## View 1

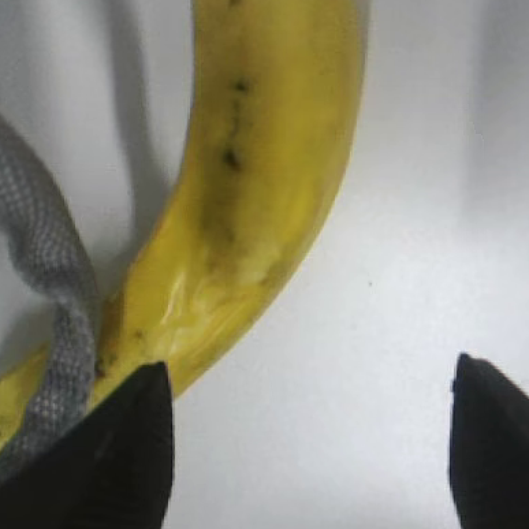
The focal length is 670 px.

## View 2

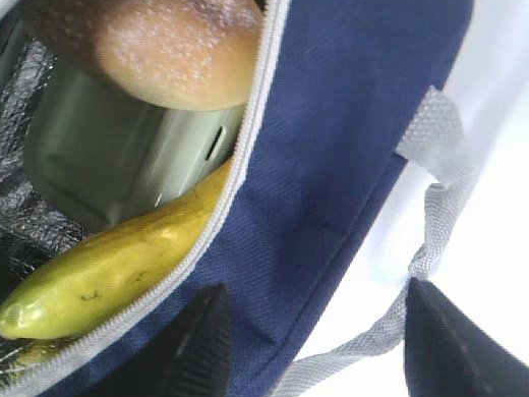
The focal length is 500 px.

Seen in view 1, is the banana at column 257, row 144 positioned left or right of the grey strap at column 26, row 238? right
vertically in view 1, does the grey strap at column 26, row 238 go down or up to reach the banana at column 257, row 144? up
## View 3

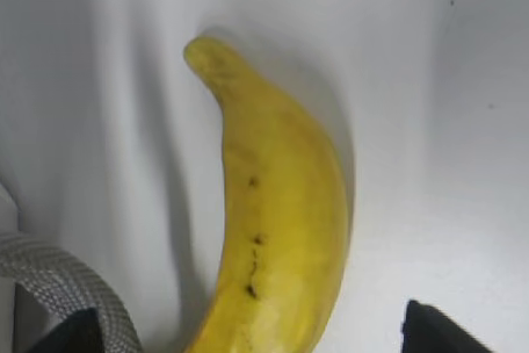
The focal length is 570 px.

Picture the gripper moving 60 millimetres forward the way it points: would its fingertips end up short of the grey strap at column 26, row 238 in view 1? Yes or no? no
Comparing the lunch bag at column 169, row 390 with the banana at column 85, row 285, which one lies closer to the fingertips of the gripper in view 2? the lunch bag
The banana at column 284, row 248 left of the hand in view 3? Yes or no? no
